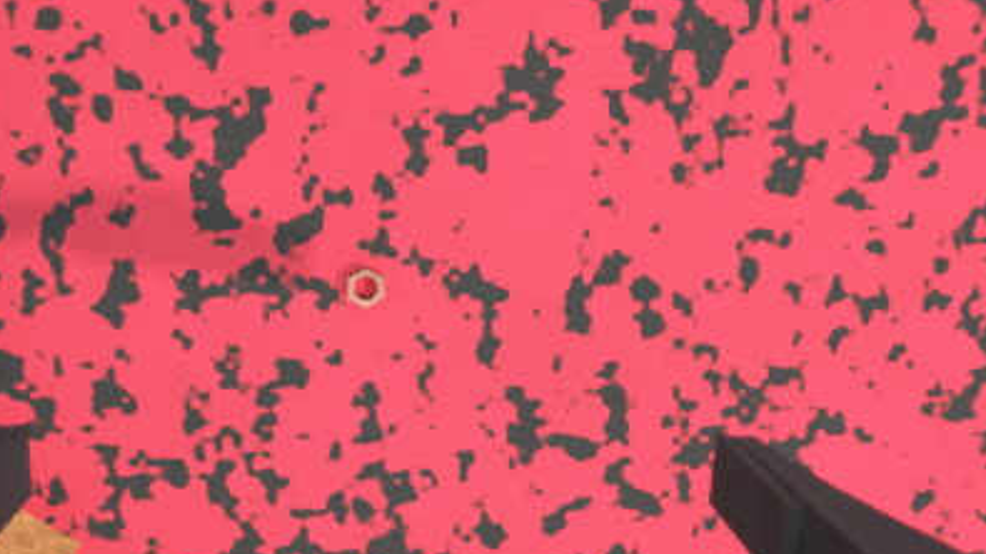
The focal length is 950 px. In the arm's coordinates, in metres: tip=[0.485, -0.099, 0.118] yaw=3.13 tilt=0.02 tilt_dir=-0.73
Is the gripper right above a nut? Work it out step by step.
Nut: pixel (365, 273)
Going straight down, the gripper lands at: (383, 307)
Gap right in the image ~ -0.005 m
Gap up in the image ~ 0.011 m
Image right, in the arm's axes = (cos(yaw), sin(yaw)) = (cos(3.13), sin(3.13)) = (-1.000, 0.012)
Image up, in the arm's axes = (-sin(yaw), cos(yaw)) = (-0.012, -1.000)
Move = gap right * image right + gap up * image up = -0.005 * (-1.000, 0.012) + 0.011 * (-0.012, -1.000) = (0.005, -0.011) m
New position = tip + move = (0.485, -0.099) + (0.005, -0.011) = (0.490, -0.110) m
Distance to move = sqrt(0.005**2 + (-0.011)**2) = 0.012 m
Lined up (within 0.02 m)? 0.012 < 0.02, so yes
